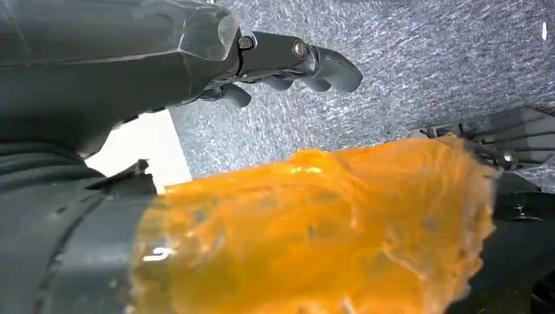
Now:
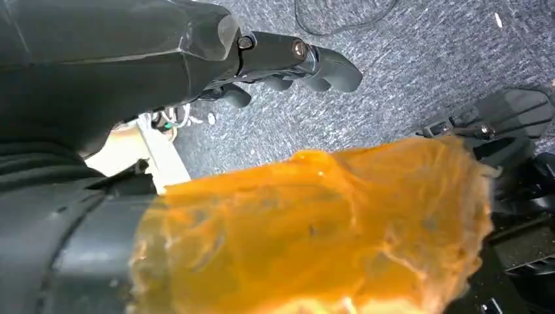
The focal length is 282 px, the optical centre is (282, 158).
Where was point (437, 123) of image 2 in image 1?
[444, 126]
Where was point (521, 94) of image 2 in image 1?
[539, 116]
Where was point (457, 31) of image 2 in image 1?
[496, 32]
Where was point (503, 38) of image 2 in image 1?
[542, 52]
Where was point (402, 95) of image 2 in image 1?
[417, 87]
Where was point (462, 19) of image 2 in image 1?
[506, 20]
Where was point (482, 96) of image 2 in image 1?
[499, 109]
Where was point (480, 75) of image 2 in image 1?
[504, 86]
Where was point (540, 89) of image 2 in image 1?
out of view
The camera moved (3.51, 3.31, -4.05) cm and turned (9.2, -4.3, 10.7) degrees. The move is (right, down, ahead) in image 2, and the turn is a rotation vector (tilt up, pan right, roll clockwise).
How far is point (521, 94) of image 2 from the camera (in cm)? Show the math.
Same point in image 1: (539, 116)
Lens distortion: small
Without the rotation = (539, 116) rotated by (-9.2, 4.3, -10.7) degrees = (564, 109)
Disparity in x = 564 - 521 = 43 px
Pixels from centre = 564 - 282 = 282 px
Depth = (focal length * move right - pixels from centre * move ahead) / disparity = (282 * 3.51 - 282 * (-4.05)) / 43 = (989.82 - (-1142.1)) / 43 = 2131.92 / 43 = 49.6 cm
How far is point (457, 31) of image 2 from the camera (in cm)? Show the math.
Same point in image 1: (496, 32)
Lens distortion: small
Without the rotation = (496, 32) rotated by (-9.2, 4.3, -10.7) degrees = (491, 39)
Disparity in x = 491 - 457 = 34 px
Pixels from centre = 491 - 282 = 209 px
Depth = (focal length * move right - pixels from centre * move ahead) / disparity = (282 * 3.51 - 209 * (-4.05)) / 34 = (989.82 - (-846.45)) / 34 = 1836.27 / 34 = 54.0 cm
